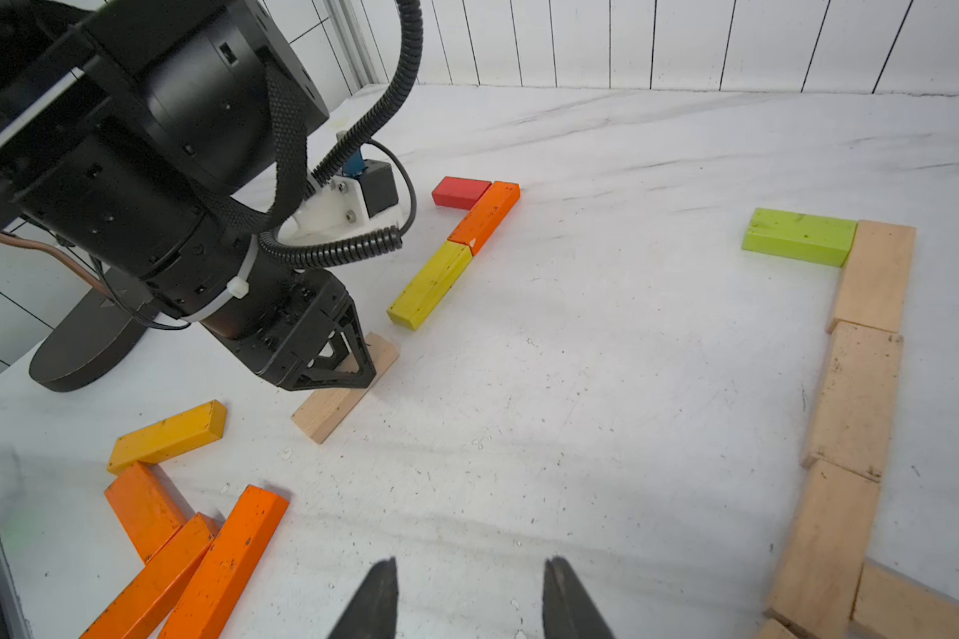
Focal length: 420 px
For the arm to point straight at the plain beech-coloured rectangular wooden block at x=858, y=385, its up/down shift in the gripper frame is 3.1 centimetres down.
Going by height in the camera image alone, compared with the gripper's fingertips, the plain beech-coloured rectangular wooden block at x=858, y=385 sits higher.
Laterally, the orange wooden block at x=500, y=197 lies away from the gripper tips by 2.7 centimetres to the right.
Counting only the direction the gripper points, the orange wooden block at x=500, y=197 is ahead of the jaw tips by 36.2 centimetres.
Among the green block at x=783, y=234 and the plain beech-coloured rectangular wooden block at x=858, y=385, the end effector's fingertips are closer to the plain beech-coloured rectangular wooden block.
